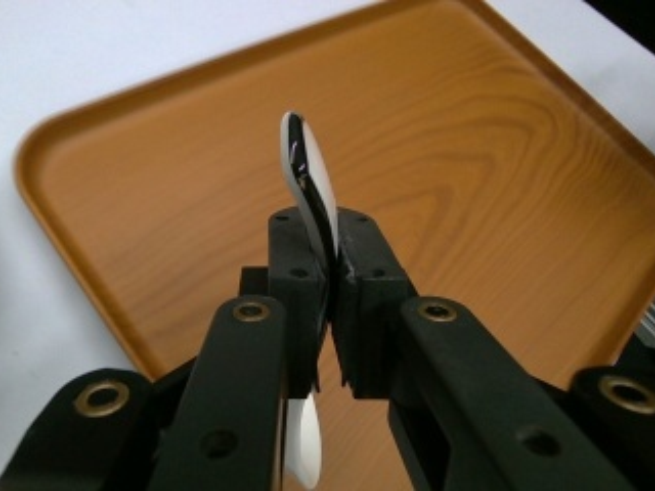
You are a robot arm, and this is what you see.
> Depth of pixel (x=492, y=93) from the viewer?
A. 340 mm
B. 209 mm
A.
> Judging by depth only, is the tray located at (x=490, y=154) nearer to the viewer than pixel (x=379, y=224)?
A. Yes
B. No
B.
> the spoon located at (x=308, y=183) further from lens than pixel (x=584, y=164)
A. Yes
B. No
B.
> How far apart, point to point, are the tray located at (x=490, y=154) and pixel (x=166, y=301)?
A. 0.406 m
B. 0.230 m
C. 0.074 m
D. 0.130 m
B.
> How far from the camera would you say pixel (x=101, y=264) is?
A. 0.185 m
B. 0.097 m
A.
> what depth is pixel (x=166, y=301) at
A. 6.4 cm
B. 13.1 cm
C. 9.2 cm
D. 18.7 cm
D.
